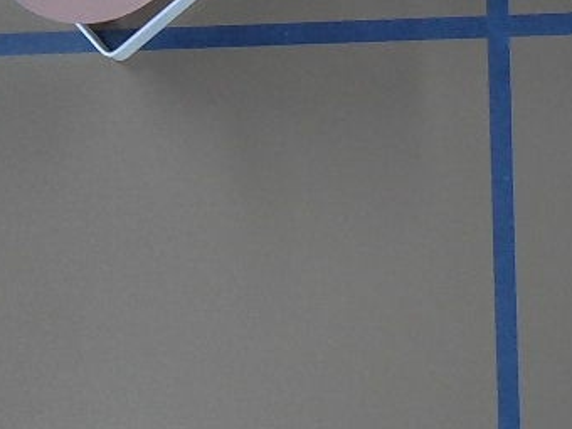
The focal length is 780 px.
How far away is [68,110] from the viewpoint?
0.364 metres

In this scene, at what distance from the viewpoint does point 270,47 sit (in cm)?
35.2

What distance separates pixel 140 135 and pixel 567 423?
0.765ft

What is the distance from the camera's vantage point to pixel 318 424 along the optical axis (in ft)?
1.181

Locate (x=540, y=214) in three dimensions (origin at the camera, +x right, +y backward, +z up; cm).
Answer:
(11.4, -34.2, 0.0)

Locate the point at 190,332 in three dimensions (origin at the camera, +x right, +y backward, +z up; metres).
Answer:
(-0.042, -0.364, -0.053)

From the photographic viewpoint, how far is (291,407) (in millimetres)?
361

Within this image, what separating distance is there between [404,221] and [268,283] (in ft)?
0.222

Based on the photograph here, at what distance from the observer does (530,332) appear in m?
0.346

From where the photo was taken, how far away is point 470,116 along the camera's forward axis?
1.124ft

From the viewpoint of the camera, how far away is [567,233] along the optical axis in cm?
34.1

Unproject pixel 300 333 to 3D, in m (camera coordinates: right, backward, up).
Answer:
(0.007, -0.358, -0.054)

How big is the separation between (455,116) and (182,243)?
5.32 inches

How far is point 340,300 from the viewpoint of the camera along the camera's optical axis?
0.355 meters

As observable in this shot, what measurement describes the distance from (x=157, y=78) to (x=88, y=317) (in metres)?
0.112

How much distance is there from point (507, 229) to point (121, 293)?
0.176 metres

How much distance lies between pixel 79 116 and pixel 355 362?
16.6 cm

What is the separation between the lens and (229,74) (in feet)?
1.163

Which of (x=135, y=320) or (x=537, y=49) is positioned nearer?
(x=537, y=49)
